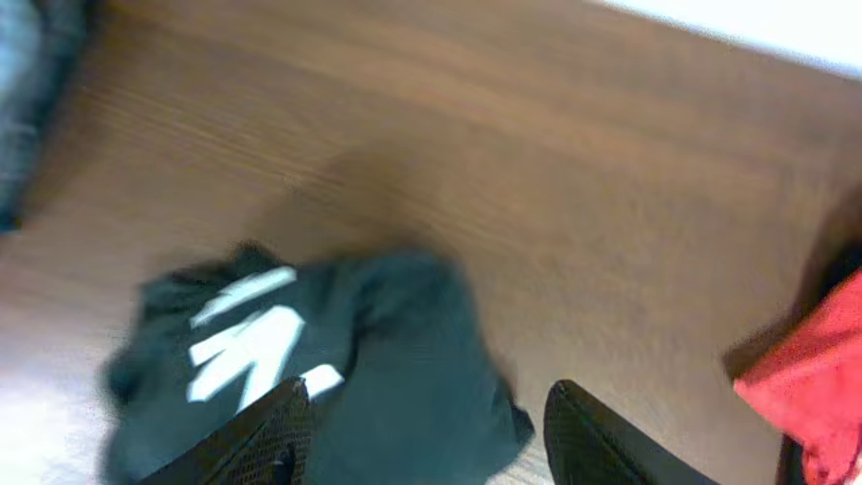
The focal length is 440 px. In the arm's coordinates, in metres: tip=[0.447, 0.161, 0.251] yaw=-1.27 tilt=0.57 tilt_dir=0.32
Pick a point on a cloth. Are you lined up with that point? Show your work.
Cloth: at (423, 423)
Spot straight below the gripper: (431, 338)
Error right in the picture ≈ -0.004 m
Error up in the picture ≈ -0.054 m
Picture right, in the arm's axes = (cos(yaw), sin(yaw)) = (cos(-1.27), sin(-1.27)) = (0.296, -0.955)
Picture up, in the arm's axes = (-sin(yaw), cos(yaw)) = (0.955, 0.296)
Move = error right * picture right + error up * picture up = -0.004 * (0.296, -0.955) + (-0.054) * (0.955, 0.296) = (-0.053, -0.012) m
Goal = tip + move = (0.447, 0.161) + (-0.053, -0.012) = (0.394, 0.149) m
Distance to move = sqrt((-0.053)^2 + (-0.012)^2) = 0.054 m
Lined up (within 0.02 m)? 0.054 >= 0.02, so no
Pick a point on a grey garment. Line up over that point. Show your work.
Grey garment: at (43, 26)
Spot straight below the gripper: (431, 338)
Error right in the picture ≈ -0.308 m
Error up in the picture ≈ 0.236 m
Picture right, in the arm's axes = (cos(yaw), sin(yaw)) = (cos(-1.27), sin(-1.27)) = (0.296, -0.955)
Picture up, in the arm's axes = (-sin(yaw), cos(yaw)) = (0.955, 0.296)
Move = error right * picture right + error up * picture up = -0.308 * (0.296, -0.955) + 0.236 * (0.955, 0.296) = (0.134, 0.364) m
Goal = tip + move = (0.447, 0.161) + (0.134, 0.364) = (0.581, 0.525) m
Distance to move = sqrt(0.134^2 + 0.364^2) = 0.388 m
Already lined up (within 0.02 m)? 0.388 >= 0.02, so no
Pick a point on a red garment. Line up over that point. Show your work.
Red garment: at (800, 388)
Spot straight below the gripper: (431, 338)
Error right in the picture ≈ 0.283 m
Error up in the picture ≈ -0.040 m
Picture right, in the arm's axes = (cos(yaw), sin(yaw)) = (cos(-1.27), sin(-1.27)) = (0.296, -0.955)
Picture up, in the arm's axes = (-sin(yaw), cos(yaw)) = (0.955, 0.296)
Move = error right * picture right + error up * picture up = 0.283 * (0.296, -0.955) + (-0.040) * (0.955, 0.296) = (0.046, -0.282) m
Goal = tip + move = (0.447, 0.161) + (0.046, -0.282) = (0.493, -0.121) m
Distance to move = sqrt(0.046^2 + (-0.282)^2) = 0.286 m
Already lined up (within 0.02 m)? 0.286 >= 0.02, so no
